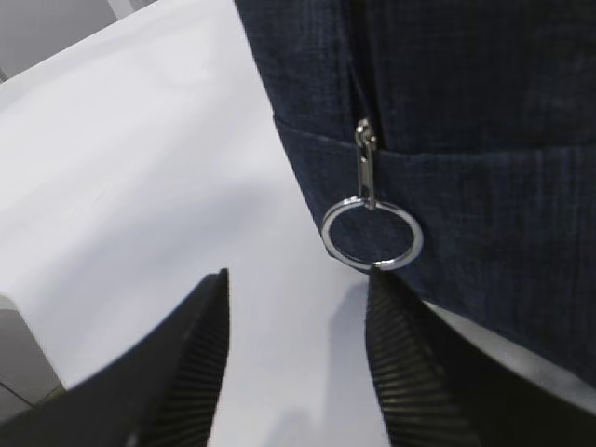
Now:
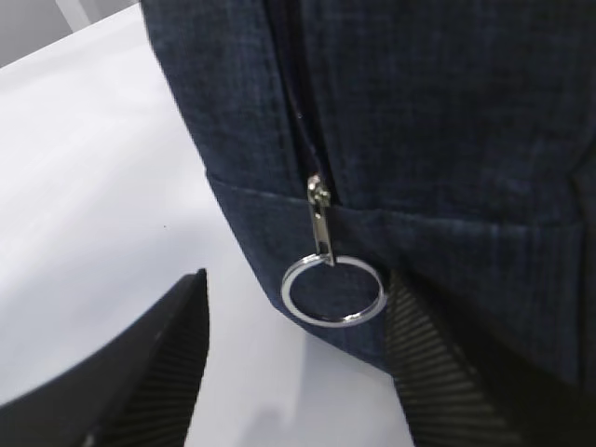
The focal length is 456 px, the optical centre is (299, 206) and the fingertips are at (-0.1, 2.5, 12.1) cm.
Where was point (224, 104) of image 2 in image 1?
[290, 48]
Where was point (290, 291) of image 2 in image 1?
[330, 231]
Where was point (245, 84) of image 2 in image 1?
[310, 27]
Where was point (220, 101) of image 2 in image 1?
[286, 45]
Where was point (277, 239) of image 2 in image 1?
[331, 182]
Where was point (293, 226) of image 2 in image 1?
[344, 170]
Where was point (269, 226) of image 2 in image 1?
[324, 169]
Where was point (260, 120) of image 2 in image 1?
[321, 63]
